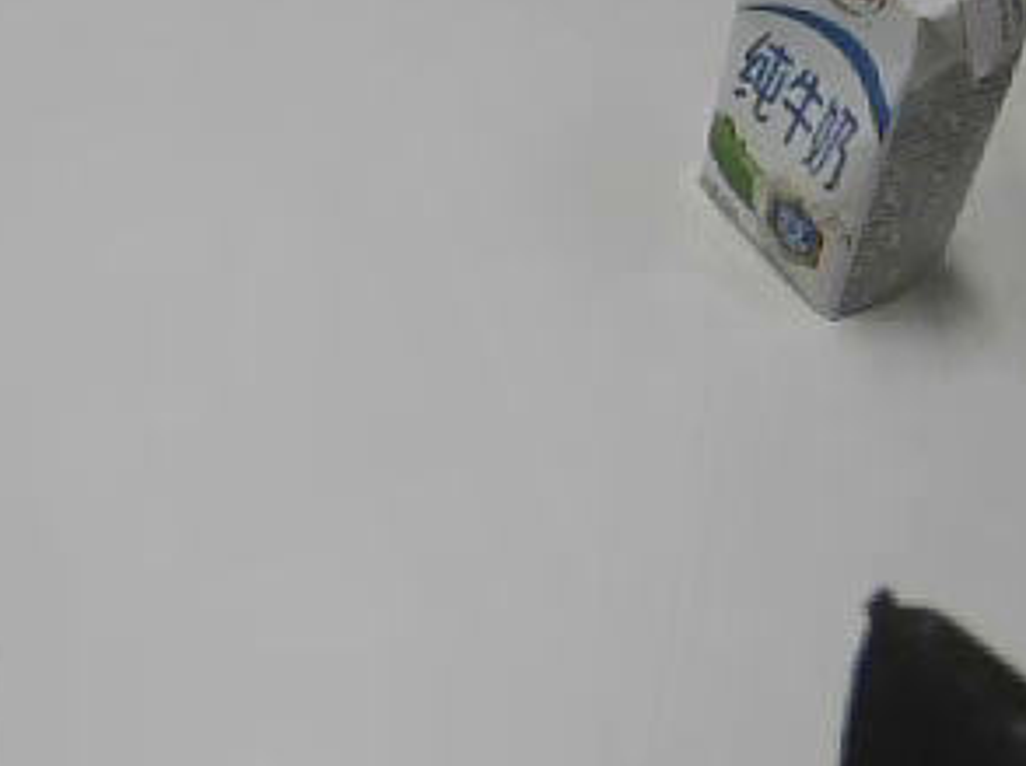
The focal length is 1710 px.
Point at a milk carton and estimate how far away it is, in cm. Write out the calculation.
Location: (884, 5)
Opposite edges: (733, 41), (989, 126)
Size in the image = √((989 − 733)² + (126 − 41)²) = 270 px
Real size ≈ 7.1 cm
Distance from the camera = focal length × real size ÷ size in the image = 1710 × 7.1 ÷ 270 = 45.0 cm
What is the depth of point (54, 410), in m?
0.452
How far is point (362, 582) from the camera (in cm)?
41.4
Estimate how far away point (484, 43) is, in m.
0.572
